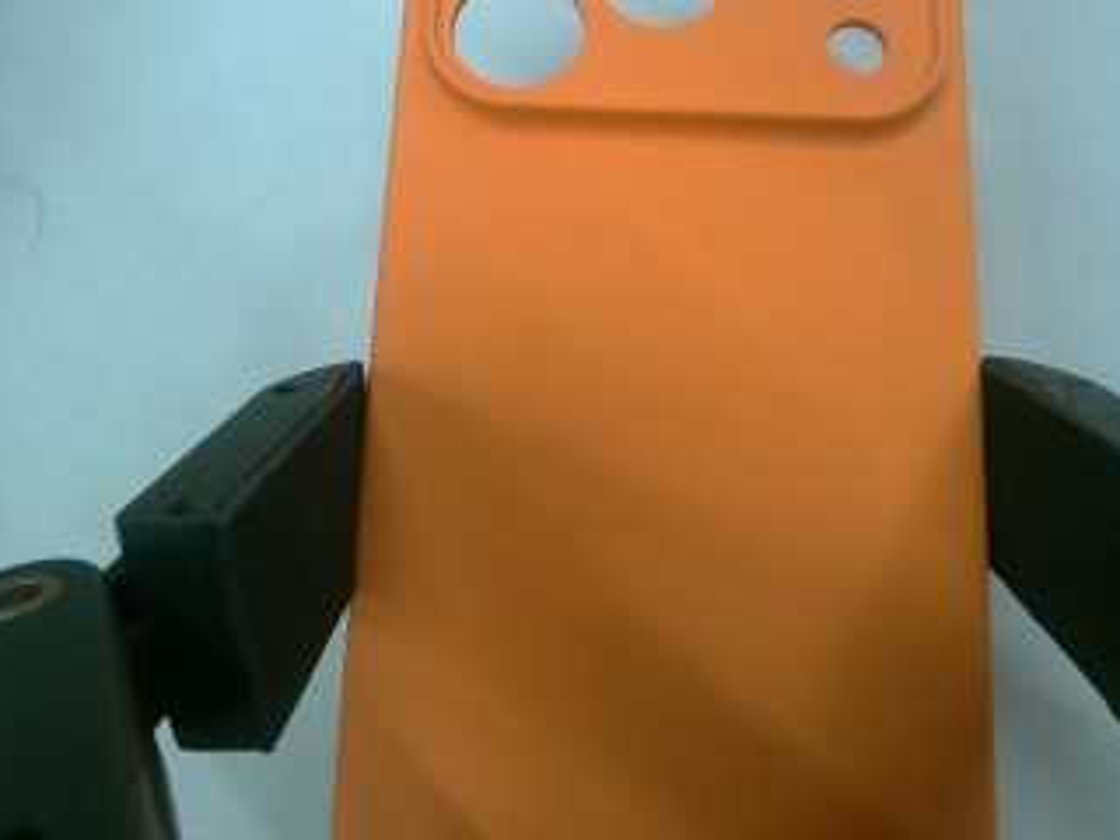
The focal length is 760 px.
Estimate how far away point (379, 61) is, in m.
0.164
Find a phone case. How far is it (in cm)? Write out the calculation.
Location: (670, 621)
Opposite edges: (369, 420), (978, 420)
Span in pixels = 978 − 369 = 609 px
Actual span ≈ 6.5 cm
Distance = focal length × actual span ÷ span in pixels = 760 × 6.5 ÷ 609 = 8.1 cm
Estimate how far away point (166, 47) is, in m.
0.177
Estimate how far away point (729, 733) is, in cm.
7.5
